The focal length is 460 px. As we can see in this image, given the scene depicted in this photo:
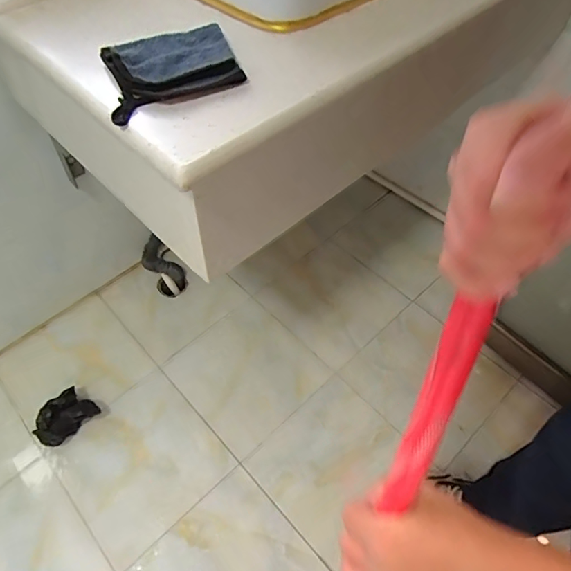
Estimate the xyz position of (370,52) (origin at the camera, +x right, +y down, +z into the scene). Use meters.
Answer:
(0.090, -0.249, 0.489)

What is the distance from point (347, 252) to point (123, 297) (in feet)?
2.080

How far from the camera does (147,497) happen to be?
91.1cm

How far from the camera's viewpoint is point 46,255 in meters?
1.030

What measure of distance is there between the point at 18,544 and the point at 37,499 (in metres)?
0.079

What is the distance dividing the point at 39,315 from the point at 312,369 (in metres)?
0.688

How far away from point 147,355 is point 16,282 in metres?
0.343

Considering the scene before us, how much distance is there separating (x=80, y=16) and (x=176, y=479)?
0.828m

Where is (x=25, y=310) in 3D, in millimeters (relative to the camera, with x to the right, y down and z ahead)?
(-628, 60, 1074)

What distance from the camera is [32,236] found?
0.976 meters

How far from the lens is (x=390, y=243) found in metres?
1.348

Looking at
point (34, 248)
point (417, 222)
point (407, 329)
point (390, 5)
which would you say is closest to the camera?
point (390, 5)

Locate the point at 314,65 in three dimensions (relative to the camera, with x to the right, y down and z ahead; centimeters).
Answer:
(3.0, -22.5, 46.6)

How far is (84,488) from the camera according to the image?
2.958ft

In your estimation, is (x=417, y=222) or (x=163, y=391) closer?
(x=163, y=391)

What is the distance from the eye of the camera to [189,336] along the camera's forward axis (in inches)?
44.72

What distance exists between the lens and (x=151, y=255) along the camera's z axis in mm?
1195

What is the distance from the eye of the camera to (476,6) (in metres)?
0.567

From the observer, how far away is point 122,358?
1.077 metres

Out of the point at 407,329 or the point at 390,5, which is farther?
the point at 407,329

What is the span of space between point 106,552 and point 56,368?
15.86 inches

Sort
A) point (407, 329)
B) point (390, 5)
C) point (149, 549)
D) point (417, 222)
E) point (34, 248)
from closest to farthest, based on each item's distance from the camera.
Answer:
1. point (390, 5)
2. point (149, 549)
3. point (34, 248)
4. point (407, 329)
5. point (417, 222)

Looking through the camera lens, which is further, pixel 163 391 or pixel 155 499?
pixel 163 391
